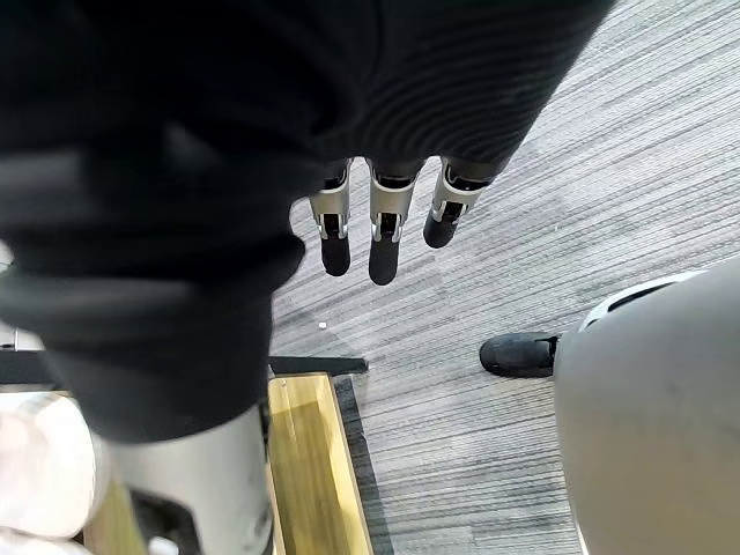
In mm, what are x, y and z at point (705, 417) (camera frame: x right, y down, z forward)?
(123, 45, 123)

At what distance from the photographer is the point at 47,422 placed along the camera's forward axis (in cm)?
23.6

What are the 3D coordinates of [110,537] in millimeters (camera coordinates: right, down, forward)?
(-166, 163, 231)

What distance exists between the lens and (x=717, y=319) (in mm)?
127

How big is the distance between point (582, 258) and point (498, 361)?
0.636ft

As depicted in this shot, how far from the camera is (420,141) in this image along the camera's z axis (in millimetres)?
72

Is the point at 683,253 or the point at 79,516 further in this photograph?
the point at 683,253

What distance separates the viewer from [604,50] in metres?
0.540

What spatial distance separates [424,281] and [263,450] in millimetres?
565

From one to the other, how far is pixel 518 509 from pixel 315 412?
33.1 cm

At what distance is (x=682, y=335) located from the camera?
0.454ft

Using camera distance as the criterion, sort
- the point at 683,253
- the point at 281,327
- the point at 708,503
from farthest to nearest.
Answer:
the point at 281,327, the point at 683,253, the point at 708,503

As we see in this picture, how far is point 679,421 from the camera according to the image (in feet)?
0.429

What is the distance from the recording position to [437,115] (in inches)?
2.55

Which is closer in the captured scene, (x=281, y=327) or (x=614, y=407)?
(x=614, y=407)

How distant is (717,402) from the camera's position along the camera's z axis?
120mm

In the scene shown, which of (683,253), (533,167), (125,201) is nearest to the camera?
(125,201)

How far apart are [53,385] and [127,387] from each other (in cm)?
27.9

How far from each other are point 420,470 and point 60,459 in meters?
0.498

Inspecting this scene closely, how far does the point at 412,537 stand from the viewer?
1.884 feet

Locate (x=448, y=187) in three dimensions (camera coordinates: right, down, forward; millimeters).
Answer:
(32, -38, 126)

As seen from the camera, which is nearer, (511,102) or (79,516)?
(511,102)

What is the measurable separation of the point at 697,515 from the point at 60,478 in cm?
32.9
